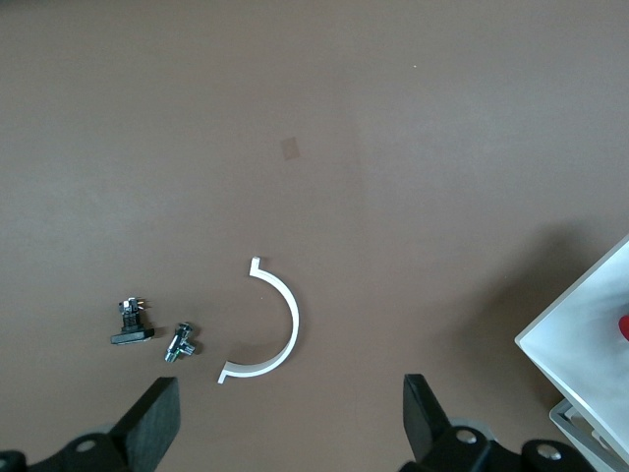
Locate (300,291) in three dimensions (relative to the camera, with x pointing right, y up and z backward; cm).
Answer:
(-2.6, -7.7, -57.0)

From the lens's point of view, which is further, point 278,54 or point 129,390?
point 129,390

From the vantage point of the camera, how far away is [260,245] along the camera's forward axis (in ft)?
1.853

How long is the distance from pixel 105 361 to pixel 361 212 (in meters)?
0.450

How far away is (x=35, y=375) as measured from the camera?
0.580 m

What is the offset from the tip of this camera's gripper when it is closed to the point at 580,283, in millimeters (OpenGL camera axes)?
(302, 14, -255)

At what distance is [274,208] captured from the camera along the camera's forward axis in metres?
0.560

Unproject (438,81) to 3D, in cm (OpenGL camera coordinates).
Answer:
(17.5, 22.9, -54.5)

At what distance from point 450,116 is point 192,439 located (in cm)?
62.5

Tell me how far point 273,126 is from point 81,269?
1.180 ft

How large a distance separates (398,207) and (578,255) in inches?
11.01

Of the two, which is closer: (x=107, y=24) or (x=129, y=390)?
(x=107, y=24)

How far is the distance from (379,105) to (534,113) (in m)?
0.225

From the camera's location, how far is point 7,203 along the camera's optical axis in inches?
22.05

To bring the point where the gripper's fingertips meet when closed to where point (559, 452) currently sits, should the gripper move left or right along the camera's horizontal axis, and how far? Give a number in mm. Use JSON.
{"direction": "right", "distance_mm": 70}

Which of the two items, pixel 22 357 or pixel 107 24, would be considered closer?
pixel 107 24

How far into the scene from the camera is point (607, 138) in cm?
55.0

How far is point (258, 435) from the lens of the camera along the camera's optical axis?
0.588 m

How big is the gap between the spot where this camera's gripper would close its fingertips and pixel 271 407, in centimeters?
46.8

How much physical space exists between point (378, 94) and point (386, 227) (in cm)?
19.2

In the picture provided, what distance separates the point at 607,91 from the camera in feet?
1.790

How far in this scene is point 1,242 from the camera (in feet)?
1.852

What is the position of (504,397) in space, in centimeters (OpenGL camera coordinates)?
(28.8, -24.2, -58.2)

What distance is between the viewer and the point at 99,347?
577mm

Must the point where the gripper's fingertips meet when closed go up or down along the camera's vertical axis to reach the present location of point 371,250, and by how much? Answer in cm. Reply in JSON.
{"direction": "up", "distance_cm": 4.7}
